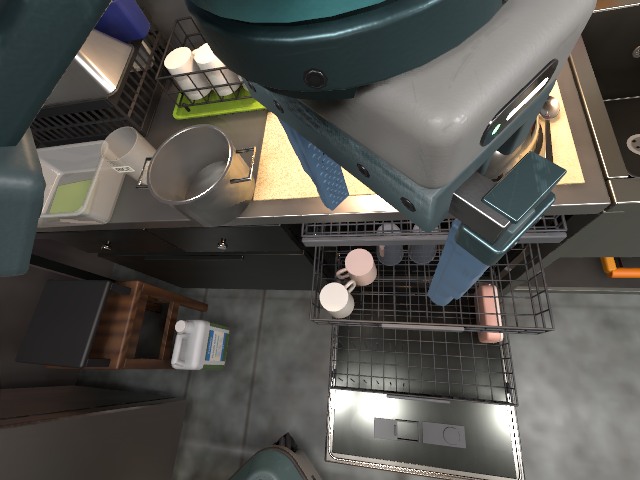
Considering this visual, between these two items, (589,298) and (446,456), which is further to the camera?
(589,298)

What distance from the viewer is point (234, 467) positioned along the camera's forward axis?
1.25 meters

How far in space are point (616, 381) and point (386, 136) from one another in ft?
5.00

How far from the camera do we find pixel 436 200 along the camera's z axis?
0.07 metres

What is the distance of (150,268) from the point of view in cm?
117.7

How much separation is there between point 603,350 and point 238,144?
141.1cm

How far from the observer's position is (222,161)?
29.90 inches

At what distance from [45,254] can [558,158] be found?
1897mm

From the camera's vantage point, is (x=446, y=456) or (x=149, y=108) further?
(x=446, y=456)

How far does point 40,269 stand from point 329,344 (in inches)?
52.34

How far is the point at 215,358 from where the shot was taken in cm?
132.4

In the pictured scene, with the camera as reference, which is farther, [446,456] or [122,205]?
[446,456]

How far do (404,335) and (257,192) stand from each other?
28.96 inches

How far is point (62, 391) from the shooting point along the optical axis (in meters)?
1.29

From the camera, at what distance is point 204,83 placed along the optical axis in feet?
2.63

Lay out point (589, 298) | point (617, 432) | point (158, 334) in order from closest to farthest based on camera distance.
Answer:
point (617, 432) < point (589, 298) < point (158, 334)

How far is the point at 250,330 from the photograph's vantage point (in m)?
1.45

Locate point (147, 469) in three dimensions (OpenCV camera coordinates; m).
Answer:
(-0.615, 0.819, 1.121)

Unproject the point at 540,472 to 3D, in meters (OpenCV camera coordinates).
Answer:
(0.729, 0.769, 1.039)

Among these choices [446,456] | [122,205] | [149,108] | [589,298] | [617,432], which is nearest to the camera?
[122,205]

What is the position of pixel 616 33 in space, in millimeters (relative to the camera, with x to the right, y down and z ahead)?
(684, -476, 724)

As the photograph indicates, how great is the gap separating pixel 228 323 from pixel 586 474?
1421 millimetres

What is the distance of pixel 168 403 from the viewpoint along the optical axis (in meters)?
1.23
